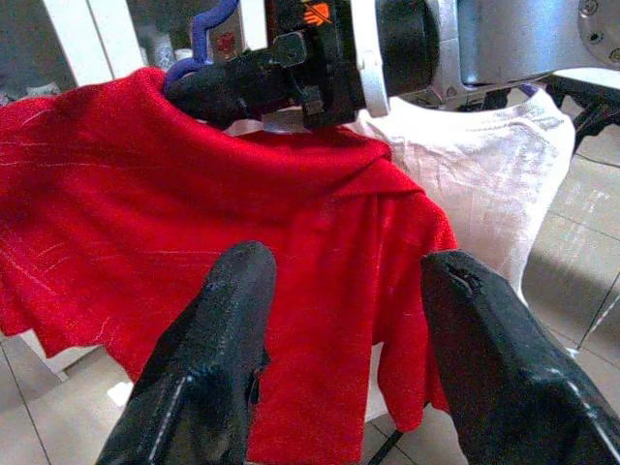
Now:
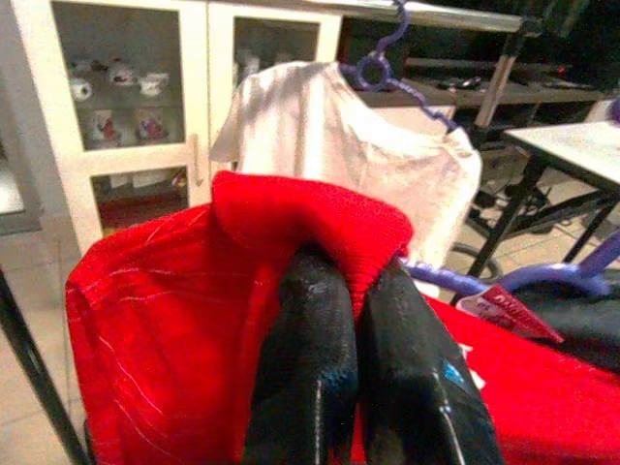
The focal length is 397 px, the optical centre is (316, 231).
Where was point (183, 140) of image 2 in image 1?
hidden
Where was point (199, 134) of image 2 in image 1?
hidden
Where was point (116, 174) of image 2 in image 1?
hidden
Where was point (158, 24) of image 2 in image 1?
[17, 17]
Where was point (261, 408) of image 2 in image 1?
on the gripper
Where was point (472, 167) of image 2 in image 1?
[564, 138]
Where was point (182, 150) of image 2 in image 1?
hidden
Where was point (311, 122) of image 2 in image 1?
hidden
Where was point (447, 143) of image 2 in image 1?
[523, 115]
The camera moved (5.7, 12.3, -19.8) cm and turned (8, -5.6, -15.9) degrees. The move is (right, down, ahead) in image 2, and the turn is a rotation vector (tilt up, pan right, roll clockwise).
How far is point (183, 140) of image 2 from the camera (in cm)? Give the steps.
Same point in image 1: hidden, so can't triangulate
Depth by eye ~ 103.1 cm
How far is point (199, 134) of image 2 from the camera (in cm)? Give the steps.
Same point in image 1: hidden, so can't triangulate
Depth by eye ~ 100.0 cm
